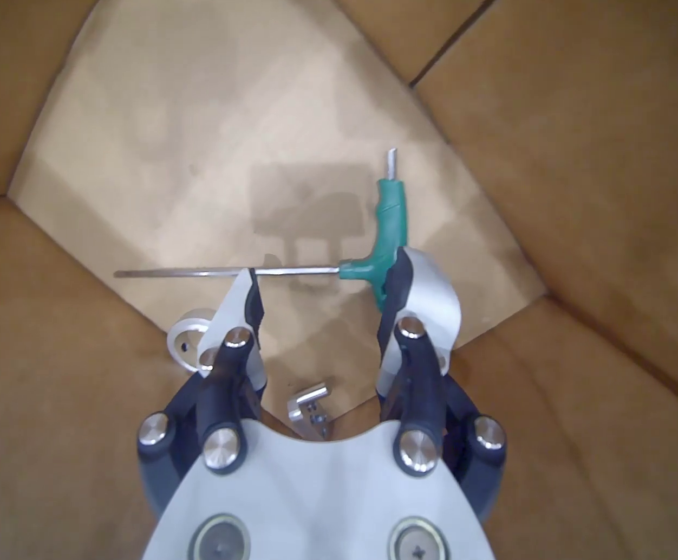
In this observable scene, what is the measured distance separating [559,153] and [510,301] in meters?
0.11

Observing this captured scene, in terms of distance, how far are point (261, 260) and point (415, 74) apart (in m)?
0.12

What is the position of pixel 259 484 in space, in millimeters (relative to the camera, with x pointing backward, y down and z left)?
(-53, 43, 17)

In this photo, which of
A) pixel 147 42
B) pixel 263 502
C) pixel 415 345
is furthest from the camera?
pixel 147 42

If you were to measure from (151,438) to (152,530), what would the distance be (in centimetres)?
10.0

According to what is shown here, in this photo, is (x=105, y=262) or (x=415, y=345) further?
(x=105, y=262)

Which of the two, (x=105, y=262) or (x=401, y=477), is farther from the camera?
(x=105, y=262)

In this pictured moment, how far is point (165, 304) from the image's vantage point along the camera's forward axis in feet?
0.55

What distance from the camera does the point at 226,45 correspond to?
0.361 ft

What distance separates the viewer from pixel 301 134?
127mm

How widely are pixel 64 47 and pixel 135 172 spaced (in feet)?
0.24

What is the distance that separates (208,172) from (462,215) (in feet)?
0.47

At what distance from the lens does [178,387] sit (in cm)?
16.5

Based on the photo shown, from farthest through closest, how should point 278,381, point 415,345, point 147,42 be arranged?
point 278,381 > point 147,42 > point 415,345

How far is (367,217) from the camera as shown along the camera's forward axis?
144mm

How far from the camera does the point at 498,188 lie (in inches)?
4.74

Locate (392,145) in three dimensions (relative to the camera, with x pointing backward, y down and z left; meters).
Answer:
(-0.128, -0.068, -0.027)

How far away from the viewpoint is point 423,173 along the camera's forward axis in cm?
13.3

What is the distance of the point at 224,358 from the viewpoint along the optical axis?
0.09 meters

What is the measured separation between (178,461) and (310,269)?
0.352 feet

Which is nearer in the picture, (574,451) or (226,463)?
(226,463)

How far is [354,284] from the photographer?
161 millimetres

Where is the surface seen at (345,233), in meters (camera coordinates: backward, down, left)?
(-0.148, -0.026, -0.002)
